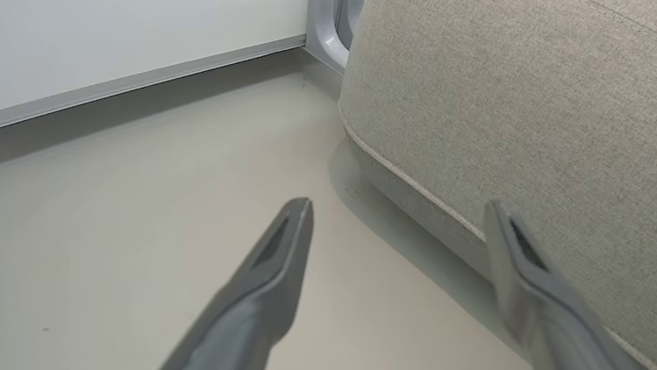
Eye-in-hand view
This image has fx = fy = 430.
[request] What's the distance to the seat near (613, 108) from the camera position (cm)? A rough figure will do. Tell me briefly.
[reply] Somewhere near 26 centimetres.
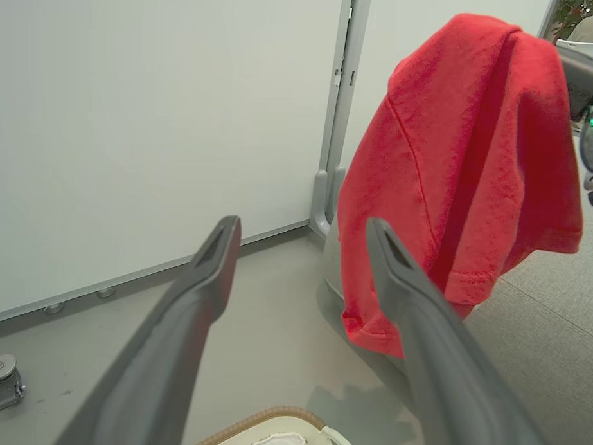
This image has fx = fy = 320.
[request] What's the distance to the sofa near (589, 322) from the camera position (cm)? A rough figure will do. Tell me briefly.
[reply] Somewhere near 36 centimetres.
